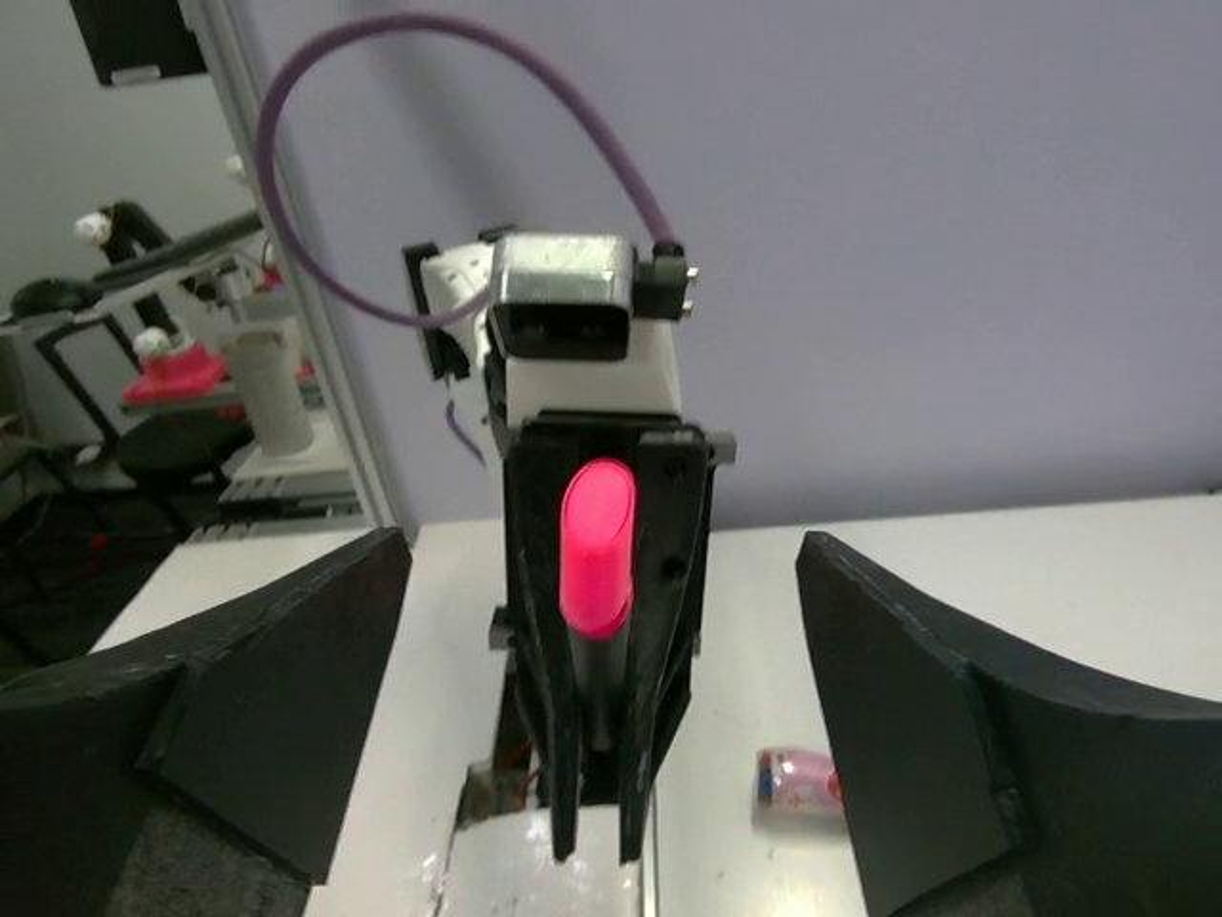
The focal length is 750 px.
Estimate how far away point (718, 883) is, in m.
0.53
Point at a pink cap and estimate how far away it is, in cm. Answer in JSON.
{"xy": [600, 497], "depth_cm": 17.7}
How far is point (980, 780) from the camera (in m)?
0.07
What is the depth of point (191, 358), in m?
1.44
